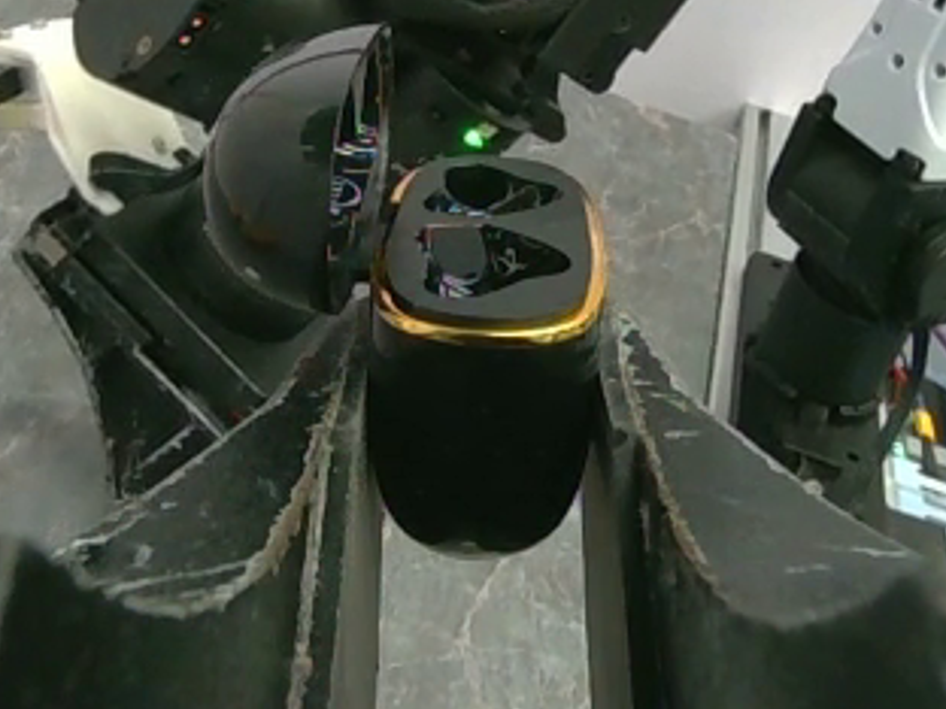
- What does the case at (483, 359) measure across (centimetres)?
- 2.3 cm
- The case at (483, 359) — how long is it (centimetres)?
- 4.5 cm
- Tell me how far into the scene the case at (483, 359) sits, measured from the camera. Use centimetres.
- 12.0 cm
